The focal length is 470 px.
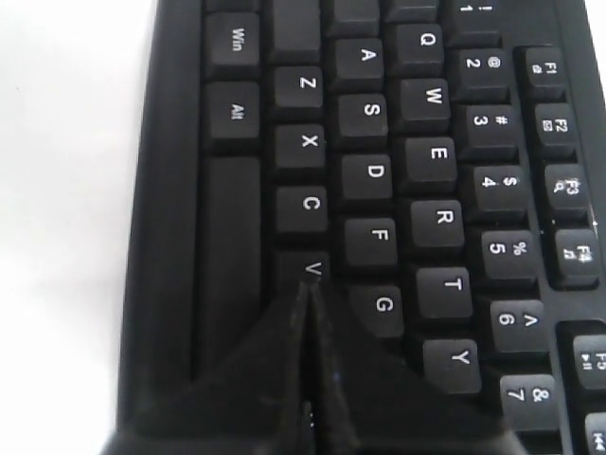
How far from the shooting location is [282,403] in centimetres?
6.3

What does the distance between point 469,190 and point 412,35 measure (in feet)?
0.168

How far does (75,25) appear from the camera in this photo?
163mm

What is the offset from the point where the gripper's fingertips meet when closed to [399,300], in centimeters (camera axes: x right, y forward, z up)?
(2.5, 0.6, 0.9)

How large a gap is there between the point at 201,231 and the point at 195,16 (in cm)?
7.0

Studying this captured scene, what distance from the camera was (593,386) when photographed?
12.1 centimetres

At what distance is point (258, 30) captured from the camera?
0.475ft

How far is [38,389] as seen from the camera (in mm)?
135

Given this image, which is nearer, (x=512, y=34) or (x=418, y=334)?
(x=418, y=334)

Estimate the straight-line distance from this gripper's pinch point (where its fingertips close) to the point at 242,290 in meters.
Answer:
0.022

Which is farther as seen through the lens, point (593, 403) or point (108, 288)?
point (108, 288)

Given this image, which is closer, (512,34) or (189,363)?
(189,363)

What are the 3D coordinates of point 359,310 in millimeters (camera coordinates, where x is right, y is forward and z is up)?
(15, 125, -27)

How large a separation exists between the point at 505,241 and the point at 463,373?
0.123ft

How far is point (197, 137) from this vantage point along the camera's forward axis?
0.459ft

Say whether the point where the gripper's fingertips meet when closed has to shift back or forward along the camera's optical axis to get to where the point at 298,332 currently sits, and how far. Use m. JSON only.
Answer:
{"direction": "back", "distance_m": 0.030}

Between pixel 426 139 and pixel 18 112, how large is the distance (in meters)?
0.131

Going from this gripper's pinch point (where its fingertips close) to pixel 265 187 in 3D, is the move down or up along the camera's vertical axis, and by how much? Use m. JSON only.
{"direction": "up", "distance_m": 0.040}

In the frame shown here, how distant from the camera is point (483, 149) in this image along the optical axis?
0.137m

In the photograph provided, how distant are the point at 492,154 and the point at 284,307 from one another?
0.263ft

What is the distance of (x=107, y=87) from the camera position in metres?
0.158

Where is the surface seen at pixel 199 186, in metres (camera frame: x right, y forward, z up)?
(-0.030, 0.137, 0.007)

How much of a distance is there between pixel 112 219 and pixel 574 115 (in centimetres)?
14.6

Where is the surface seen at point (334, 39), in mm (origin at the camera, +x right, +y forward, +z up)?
(10, 146, 53)

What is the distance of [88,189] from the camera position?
0.149 meters
